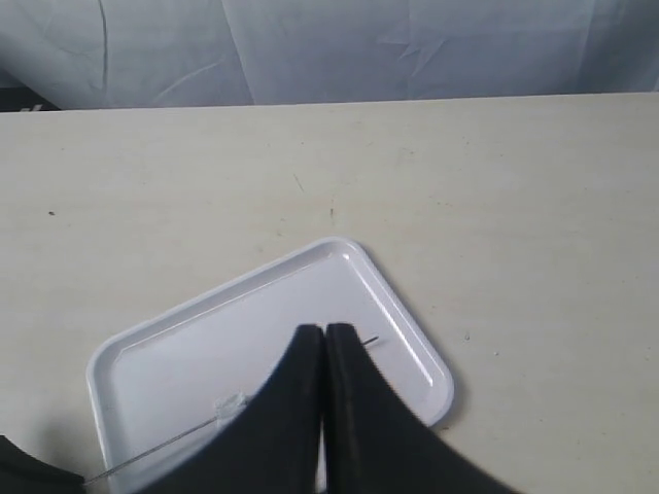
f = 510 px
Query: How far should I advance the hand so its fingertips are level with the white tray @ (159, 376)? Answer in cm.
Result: about 26.1 cm
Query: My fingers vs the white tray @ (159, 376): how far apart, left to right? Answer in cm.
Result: left: 13.9 cm
